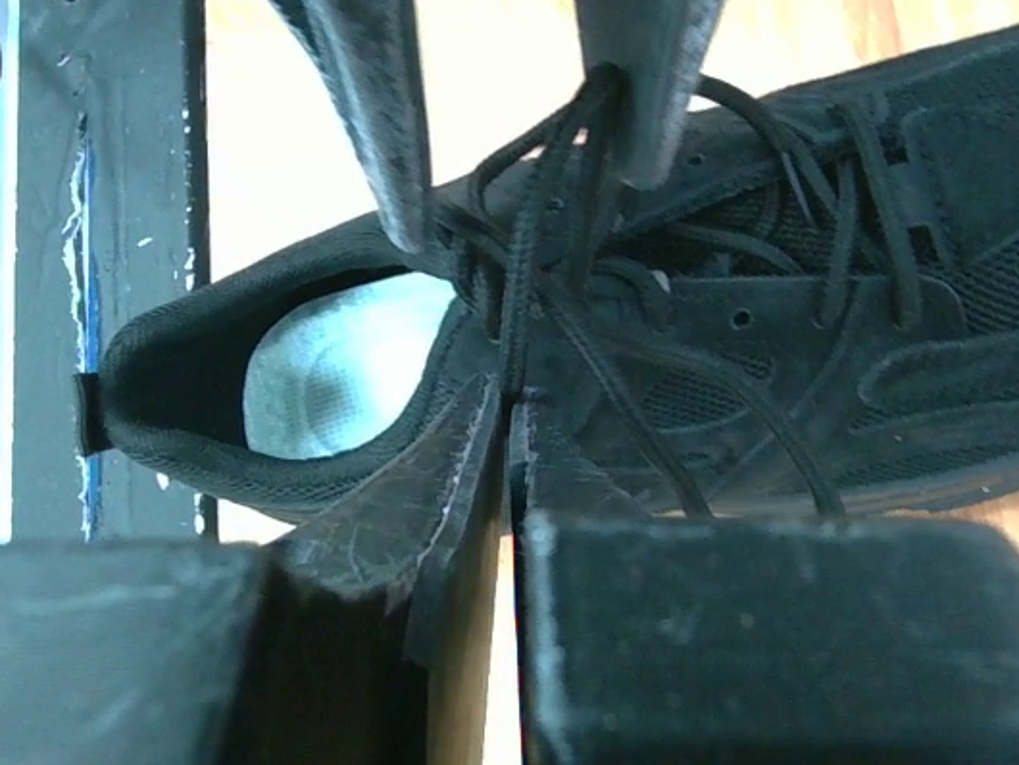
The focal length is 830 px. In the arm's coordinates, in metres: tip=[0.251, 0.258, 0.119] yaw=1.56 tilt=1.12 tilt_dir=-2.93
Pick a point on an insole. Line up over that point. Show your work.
Insole: at (337, 362)
Going straight down, the gripper lands at: (672, 423)
Offset right in the image ≈ -0.084 m
Offset up in the image ≈ 0.017 m
Image right, in the arm's axes = (cos(yaw), sin(yaw)) = (cos(1.56), sin(1.56)) = (0.011, 1.000)
Image up, in the arm's axes = (-sin(yaw), cos(yaw)) = (-1.000, 0.011)
Move = offset right × image right + offset up × image up = -0.084 × (0.011, 1.000) + 0.017 × (-1.000, 0.011) = (-0.018, -0.084) m
Target = tip + move = (0.251, 0.258) + (-0.018, -0.084) = (0.233, 0.174) m
Distance to move = √((-0.018)² + (-0.084)²) = 0.086 m
Lined up before moving (within 0.02 m)? 0.086 ≥ 0.02, so no
